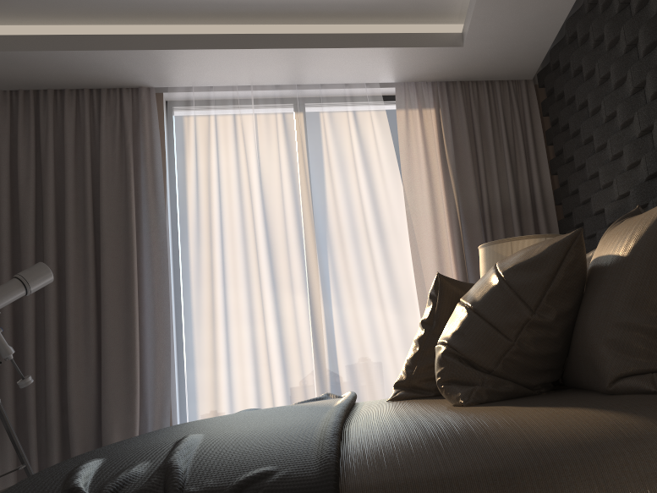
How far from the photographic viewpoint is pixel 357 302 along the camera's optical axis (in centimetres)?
459

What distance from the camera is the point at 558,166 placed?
4.55 meters

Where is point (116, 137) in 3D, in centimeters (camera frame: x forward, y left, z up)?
(454, 124, 65)

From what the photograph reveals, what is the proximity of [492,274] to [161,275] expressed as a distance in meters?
2.85

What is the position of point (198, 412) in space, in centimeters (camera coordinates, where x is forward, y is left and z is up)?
(437, 72, -93)

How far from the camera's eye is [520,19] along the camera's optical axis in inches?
155

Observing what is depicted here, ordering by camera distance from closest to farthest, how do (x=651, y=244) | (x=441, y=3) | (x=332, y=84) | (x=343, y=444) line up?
(x=343, y=444) → (x=651, y=244) → (x=441, y=3) → (x=332, y=84)

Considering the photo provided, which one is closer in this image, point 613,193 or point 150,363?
point 613,193

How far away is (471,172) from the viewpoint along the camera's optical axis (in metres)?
4.70

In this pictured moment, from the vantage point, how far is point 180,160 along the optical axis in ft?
15.1

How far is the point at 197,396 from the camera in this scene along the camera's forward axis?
438 cm

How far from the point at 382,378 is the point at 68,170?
2181 mm

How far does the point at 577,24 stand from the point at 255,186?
214 cm

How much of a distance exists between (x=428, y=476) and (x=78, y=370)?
3.38 metres

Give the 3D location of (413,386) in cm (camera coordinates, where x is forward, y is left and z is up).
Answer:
(238, -27, -44)

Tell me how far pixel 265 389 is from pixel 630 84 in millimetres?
2598

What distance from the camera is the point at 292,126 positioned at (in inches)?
184

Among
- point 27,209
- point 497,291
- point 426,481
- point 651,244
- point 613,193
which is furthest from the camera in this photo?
point 27,209

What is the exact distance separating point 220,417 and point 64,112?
278 cm

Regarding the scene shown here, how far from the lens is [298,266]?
462 centimetres

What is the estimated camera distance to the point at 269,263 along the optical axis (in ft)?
15.1

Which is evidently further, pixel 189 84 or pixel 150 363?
pixel 189 84

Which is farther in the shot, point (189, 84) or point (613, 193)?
point (189, 84)
